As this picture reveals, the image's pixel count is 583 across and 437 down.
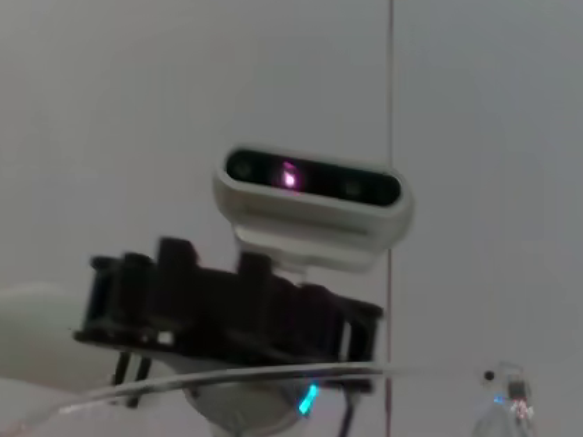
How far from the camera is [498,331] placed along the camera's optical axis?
0.859 m

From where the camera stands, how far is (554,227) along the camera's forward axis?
2.793 ft

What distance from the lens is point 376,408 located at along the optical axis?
0.861 meters

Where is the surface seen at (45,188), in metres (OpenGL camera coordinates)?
(-0.249, 0.030, -0.860)

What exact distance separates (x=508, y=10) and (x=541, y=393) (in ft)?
1.274

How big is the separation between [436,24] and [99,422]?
52.7 cm

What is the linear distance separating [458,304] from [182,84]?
1.175 feet

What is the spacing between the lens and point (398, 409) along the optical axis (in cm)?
86.7

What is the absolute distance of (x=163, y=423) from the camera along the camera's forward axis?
0.863 meters

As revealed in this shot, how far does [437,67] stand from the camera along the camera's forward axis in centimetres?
84.6

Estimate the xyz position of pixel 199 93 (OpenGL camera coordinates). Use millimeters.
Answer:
(-93, 126, -853)

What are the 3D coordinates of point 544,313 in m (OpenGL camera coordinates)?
(0.258, -0.097, -0.856)

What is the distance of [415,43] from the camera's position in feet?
2.772

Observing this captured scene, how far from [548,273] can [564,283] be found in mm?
18

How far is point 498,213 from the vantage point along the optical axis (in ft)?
2.796

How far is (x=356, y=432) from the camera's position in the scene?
86.3 centimetres

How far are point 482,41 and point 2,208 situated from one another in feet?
1.678

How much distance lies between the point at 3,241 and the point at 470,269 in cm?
47.5
